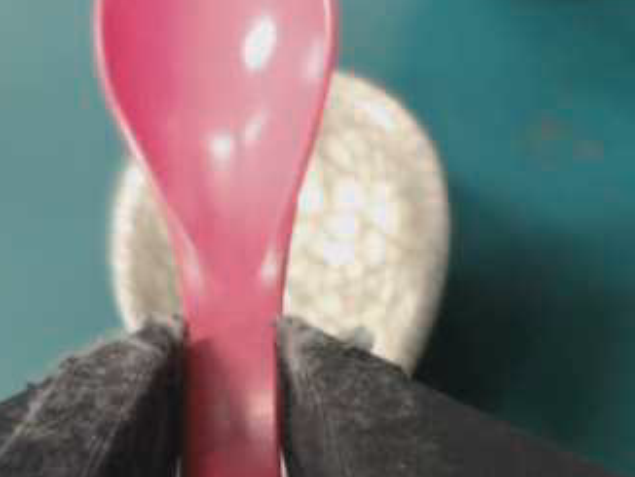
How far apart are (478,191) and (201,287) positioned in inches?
5.27

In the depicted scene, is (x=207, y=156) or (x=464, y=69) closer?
(x=207, y=156)

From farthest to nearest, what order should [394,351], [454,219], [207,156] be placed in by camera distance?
[454,219], [394,351], [207,156]

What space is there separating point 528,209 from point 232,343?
0.443 ft

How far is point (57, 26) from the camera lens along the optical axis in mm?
347

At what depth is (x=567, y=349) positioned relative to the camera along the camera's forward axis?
0.260 meters

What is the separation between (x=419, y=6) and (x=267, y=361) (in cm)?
18.4

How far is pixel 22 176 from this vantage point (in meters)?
0.315

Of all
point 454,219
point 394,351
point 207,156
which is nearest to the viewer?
point 207,156

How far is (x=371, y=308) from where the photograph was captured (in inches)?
10.06

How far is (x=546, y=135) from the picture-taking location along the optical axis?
0.294m

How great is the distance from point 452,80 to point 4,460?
8.80 inches

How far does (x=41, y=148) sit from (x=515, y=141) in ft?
0.386

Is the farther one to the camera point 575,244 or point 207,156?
point 575,244

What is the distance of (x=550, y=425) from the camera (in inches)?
9.83

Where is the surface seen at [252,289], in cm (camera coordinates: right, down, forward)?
(-0.9, 0.7, 16.5)

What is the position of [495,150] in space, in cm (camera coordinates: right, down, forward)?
(4.1, -2.0, 29.4)

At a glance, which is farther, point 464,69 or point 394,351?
point 464,69

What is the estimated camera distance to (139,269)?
10.11 inches

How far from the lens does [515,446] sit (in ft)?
0.345

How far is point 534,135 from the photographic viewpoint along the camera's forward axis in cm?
29.5

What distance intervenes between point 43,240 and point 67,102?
0.148 ft

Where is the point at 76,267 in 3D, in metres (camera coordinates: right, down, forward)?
(-0.056, 0.007, 0.294)
